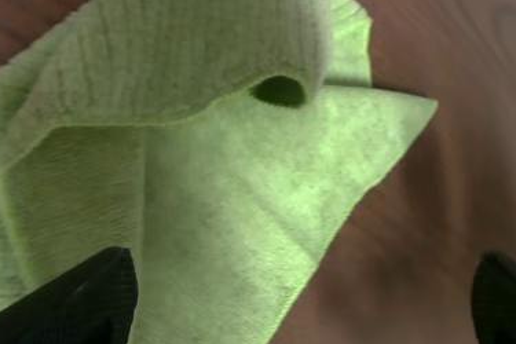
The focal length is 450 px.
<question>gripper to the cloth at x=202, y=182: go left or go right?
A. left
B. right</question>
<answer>A</answer>
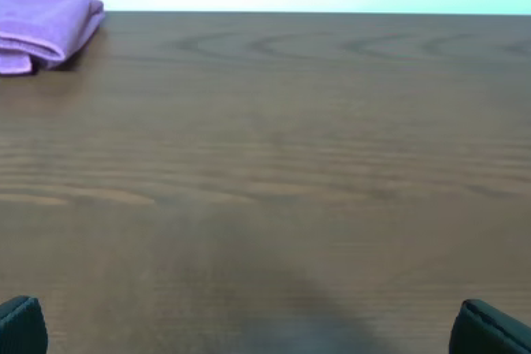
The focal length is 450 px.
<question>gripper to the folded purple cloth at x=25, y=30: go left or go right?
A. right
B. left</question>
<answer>B</answer>
